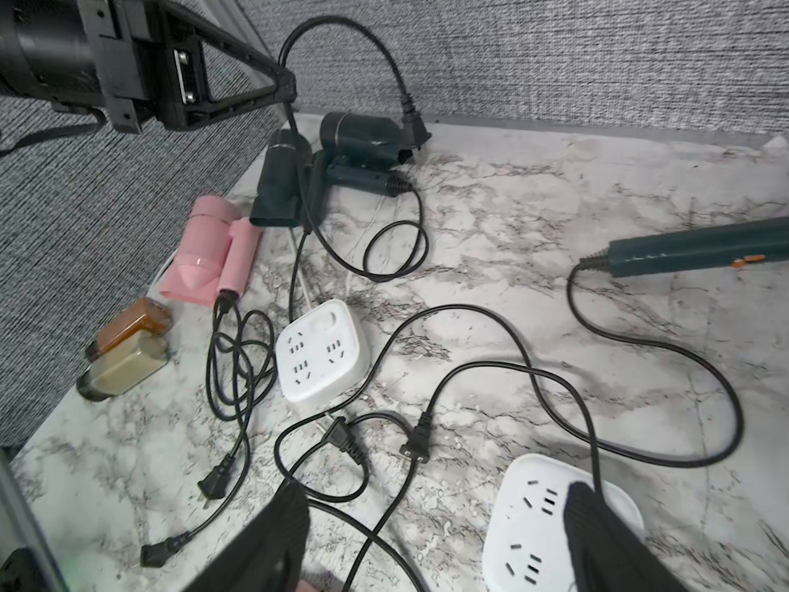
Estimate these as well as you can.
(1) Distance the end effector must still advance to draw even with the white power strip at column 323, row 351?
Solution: 26.6 cm.
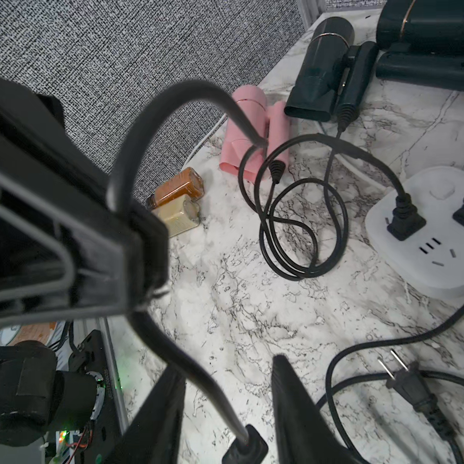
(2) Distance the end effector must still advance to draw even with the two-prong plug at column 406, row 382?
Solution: 6.6 cm.
